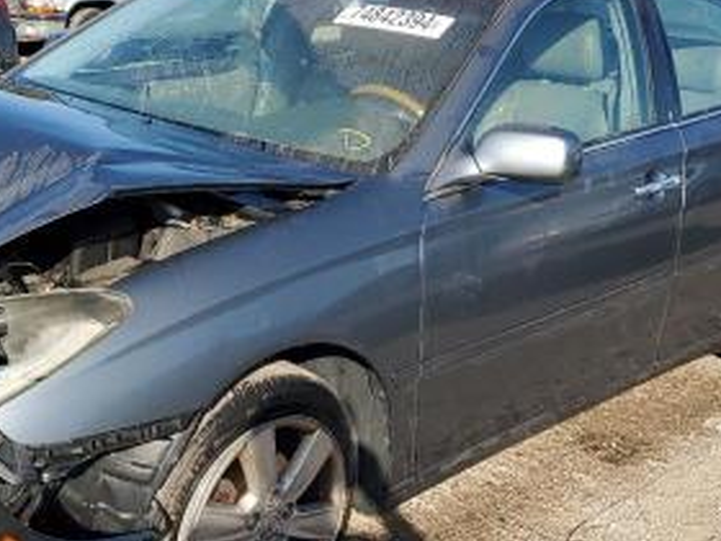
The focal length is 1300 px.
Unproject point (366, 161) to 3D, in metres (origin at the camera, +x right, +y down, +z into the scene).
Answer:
(0.02, -0.29, 3.52)

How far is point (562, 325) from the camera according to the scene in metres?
4.01

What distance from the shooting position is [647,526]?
4242mm

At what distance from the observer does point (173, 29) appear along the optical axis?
4295 millimetres

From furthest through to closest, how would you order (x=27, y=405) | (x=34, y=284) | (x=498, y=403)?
(x=498, y=403) → (x=34, y=284) → (x=27, y=405)

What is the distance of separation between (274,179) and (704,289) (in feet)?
6.96

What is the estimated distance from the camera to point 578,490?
4431 millimetres

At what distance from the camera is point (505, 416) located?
3.94 meters

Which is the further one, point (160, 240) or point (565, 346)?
point (565, 346)

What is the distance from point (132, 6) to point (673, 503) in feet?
8.28

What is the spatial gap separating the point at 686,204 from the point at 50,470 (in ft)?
8.35

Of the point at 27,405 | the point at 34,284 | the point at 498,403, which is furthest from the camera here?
the point at 498,403

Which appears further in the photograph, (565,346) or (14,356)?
(565,346)

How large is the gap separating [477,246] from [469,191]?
0.49 ft

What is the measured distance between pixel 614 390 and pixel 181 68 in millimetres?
1791

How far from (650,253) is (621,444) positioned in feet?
2.89

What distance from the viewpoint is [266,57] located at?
13.2ft

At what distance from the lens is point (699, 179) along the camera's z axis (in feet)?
14.7

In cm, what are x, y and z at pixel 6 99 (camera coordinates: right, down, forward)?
(-95, -46, 343)

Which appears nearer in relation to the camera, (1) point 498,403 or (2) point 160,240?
(2) point 160,240

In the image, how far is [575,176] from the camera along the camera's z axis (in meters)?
3.64

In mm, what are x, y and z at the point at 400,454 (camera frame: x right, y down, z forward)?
(105, 497, 3560)

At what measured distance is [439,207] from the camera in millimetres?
3490
